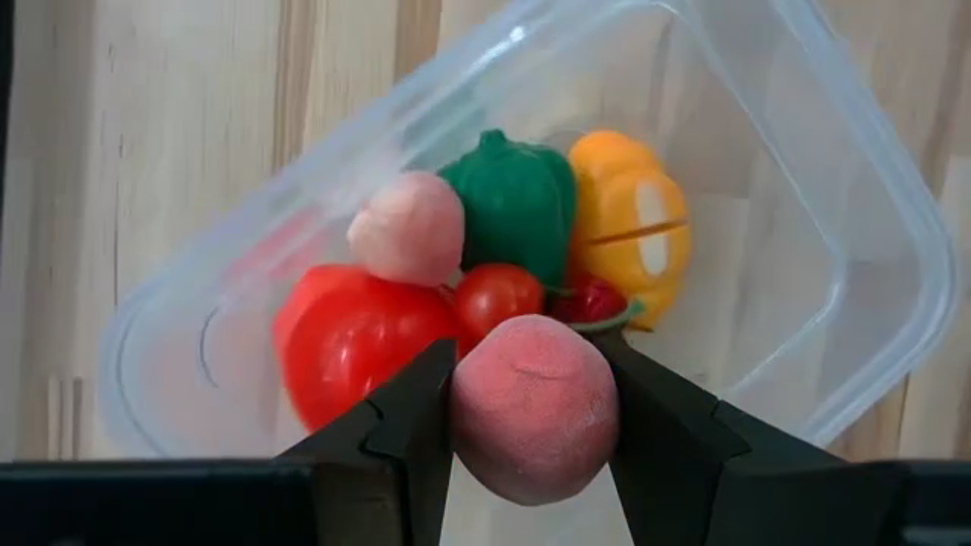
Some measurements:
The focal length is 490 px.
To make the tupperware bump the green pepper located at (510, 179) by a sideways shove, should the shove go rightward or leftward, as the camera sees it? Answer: leftward
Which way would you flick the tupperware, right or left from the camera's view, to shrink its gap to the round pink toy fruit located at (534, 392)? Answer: left
